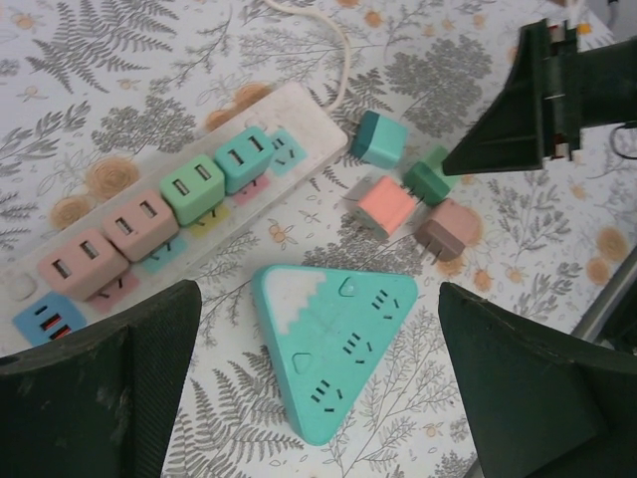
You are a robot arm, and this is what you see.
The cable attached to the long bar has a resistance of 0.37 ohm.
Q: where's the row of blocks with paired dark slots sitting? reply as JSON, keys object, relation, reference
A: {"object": "row of slotted blocks", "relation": "on", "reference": "long white bar"}
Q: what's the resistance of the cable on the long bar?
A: 0.37 ohm
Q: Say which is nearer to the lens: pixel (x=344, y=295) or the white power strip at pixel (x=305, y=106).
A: pixel (x=344, y=295)
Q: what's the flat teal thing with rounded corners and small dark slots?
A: a triangular plastic piece
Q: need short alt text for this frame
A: Colored blocks and a white bar on floral cloth
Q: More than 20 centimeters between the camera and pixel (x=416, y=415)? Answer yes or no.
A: yes
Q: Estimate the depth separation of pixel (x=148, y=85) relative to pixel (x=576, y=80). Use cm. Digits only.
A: 8.6
